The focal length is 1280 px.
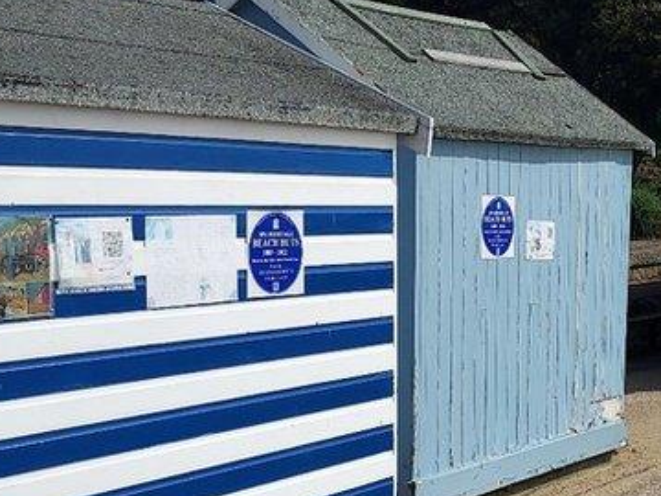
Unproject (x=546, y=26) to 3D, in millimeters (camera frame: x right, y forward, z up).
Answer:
(6265, 36927, 6469)

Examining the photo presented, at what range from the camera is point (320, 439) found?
579 centimetres

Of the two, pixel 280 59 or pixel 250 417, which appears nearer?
pixel 250 417

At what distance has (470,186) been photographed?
23.3ft

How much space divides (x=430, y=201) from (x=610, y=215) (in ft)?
6.54

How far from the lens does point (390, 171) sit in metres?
6.20

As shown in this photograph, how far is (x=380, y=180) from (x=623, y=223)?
2.91 metres

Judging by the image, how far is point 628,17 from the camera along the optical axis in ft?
111

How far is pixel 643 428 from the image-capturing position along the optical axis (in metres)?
9.79

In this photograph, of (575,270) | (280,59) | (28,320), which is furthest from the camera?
(575,270)

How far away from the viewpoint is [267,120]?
5473 mm

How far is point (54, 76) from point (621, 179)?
15.5 feet

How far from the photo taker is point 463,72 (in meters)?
7.73

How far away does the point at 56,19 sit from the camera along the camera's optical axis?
5.62 metres

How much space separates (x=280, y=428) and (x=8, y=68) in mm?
1889

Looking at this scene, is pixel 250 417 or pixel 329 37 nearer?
pixel 250 417

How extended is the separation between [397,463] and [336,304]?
133 centimetres

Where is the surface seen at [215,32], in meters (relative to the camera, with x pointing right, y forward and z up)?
(-0.56, 6.61, 1.08)

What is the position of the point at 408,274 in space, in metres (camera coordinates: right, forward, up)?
(0.41, 6.73, -0.14)

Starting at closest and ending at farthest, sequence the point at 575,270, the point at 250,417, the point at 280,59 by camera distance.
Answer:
the point at 250,417 < the point at 280,59 < the point at 575,270

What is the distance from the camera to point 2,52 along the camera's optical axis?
15.9ft

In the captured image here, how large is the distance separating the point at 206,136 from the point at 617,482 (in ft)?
13.7

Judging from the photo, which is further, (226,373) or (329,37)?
(329,37)
